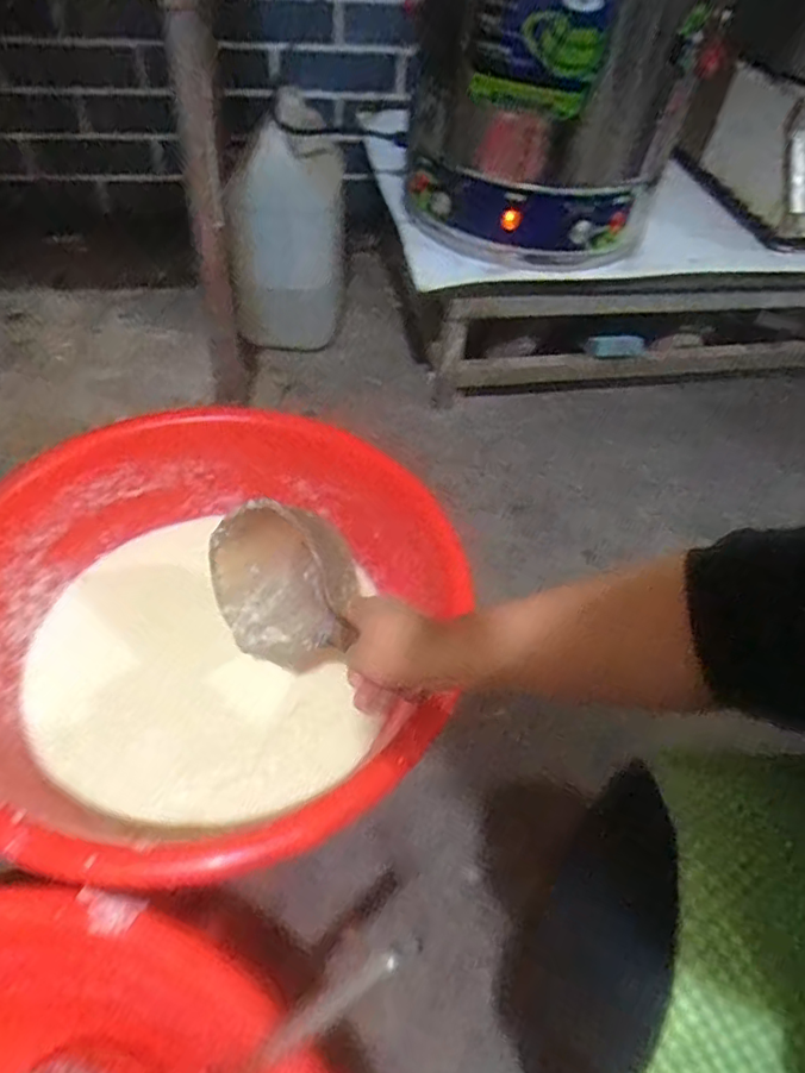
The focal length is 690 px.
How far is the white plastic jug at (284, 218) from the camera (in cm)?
109.0
